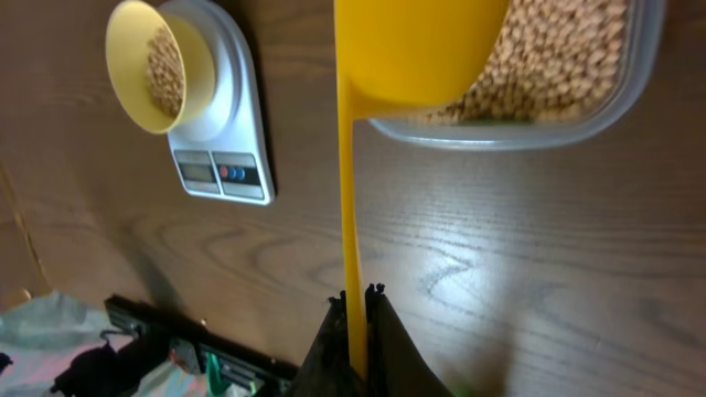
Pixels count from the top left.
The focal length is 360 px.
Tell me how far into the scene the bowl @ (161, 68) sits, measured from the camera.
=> about 0.373 metres
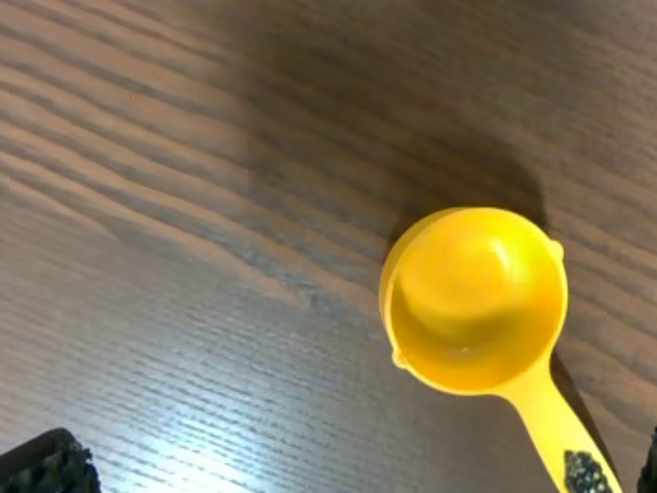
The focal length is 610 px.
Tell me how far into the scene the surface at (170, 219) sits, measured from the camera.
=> about 0.229 metres
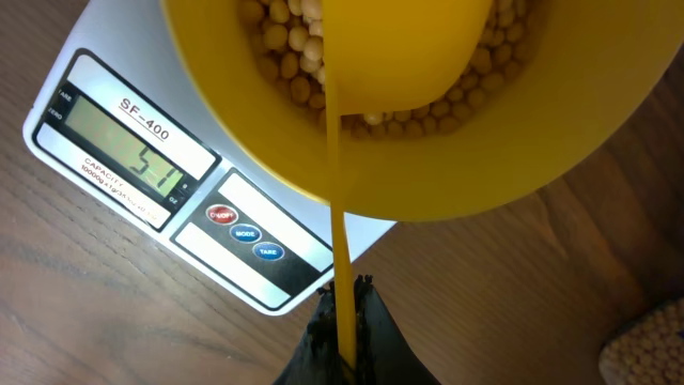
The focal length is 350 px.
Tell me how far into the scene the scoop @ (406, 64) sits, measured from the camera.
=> about 0.110 metres
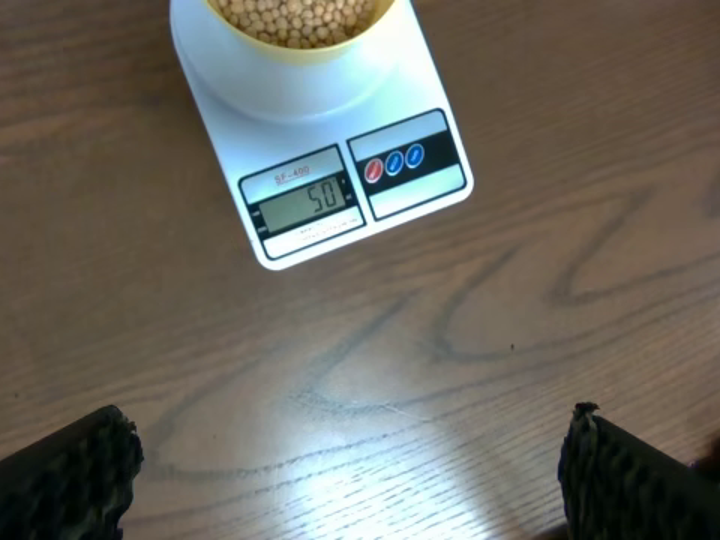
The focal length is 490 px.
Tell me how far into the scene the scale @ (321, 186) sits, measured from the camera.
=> about 0.310 metres
